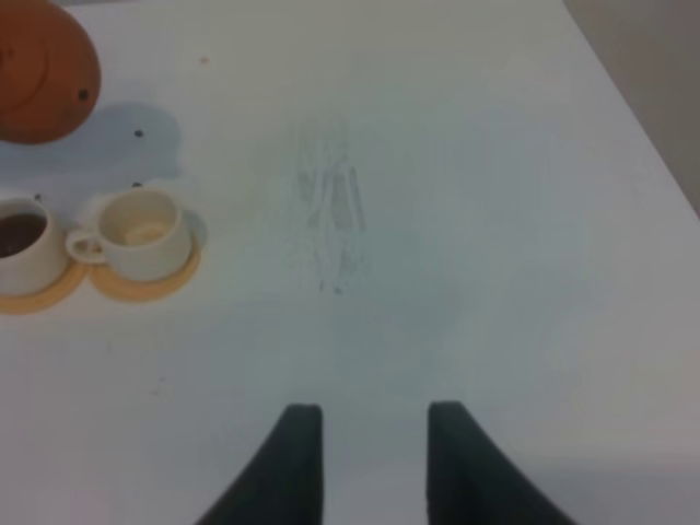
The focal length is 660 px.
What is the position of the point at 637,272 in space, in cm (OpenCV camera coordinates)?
(18.0, 0.4, 41.4)

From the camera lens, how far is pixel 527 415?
0.351 meters

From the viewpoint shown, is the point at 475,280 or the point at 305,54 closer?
the point at 475,280

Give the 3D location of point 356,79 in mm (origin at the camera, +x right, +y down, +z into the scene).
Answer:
(7, -156, 549)

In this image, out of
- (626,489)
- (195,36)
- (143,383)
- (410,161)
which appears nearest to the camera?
(626,489)

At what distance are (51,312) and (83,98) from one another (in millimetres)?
131

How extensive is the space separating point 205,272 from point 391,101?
0.709ft

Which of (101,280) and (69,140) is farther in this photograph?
(69,140)

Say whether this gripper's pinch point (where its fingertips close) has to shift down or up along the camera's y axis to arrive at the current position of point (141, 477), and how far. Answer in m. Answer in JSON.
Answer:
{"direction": "down", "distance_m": 0.074}

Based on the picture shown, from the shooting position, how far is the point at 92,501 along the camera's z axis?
12.76 inches

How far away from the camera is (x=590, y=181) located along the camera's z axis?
0.467m

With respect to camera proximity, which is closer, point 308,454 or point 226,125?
point 308,454

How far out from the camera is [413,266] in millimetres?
419

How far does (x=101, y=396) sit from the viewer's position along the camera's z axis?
36.1 centimetres

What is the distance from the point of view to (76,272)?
16.02 inches

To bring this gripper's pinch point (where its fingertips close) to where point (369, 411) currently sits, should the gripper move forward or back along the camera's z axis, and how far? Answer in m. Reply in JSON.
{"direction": "forward", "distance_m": 0.234}

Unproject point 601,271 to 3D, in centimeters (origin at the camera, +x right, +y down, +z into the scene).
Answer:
(15.8, 0.3, 41.4)

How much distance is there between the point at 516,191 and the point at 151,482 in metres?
0.299

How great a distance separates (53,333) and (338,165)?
22.0cm

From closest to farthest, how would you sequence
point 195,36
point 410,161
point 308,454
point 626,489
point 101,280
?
point 308,454, point 626,489, point 101,280, point 410,161, point 195,36

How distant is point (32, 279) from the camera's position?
15.17 inches

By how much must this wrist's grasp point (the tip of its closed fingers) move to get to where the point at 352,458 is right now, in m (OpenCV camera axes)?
(-0.002, 0.067, 0.217)

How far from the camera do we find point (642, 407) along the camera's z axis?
354mm

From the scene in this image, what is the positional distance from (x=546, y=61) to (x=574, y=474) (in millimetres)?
364

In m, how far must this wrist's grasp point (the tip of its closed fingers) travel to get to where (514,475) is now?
0.034

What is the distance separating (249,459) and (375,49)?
38.2 centimetres

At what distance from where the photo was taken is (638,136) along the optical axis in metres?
0.499
